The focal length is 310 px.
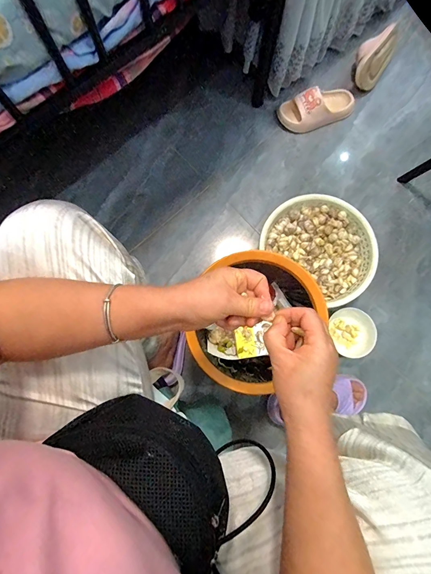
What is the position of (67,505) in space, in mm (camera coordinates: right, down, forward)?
(-110, 163, 235)

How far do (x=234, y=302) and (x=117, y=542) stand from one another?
225 mm

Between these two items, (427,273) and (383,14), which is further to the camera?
(383,14)

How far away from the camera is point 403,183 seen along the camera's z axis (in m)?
0.90

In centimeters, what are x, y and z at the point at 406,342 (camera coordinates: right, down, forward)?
(51.2, 14.8, 80.7)

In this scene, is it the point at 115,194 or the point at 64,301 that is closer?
the point at 64,301

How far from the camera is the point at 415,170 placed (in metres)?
0.86

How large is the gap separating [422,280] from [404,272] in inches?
1.94

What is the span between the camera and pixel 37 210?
387 mm

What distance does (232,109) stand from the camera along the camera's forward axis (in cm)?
96.0

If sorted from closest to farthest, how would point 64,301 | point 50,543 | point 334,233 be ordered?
point 50,543 < point 64,301 < point 334,233

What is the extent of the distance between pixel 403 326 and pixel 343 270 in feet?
0.78

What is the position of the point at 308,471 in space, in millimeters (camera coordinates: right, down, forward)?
(89, 176, 292)

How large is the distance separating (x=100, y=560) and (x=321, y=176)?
0.96 metres

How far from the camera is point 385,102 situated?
953mm

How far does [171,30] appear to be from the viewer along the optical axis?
554 mm

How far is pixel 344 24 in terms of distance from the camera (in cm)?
90.2

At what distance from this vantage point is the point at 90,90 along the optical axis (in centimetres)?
53.1

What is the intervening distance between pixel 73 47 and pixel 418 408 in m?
1.04

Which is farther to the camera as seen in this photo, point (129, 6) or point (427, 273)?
point (427, 273)

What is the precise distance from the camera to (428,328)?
811mm

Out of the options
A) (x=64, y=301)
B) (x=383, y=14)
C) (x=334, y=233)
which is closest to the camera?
(x=64, y=301)

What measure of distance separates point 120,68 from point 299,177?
22.20 inches
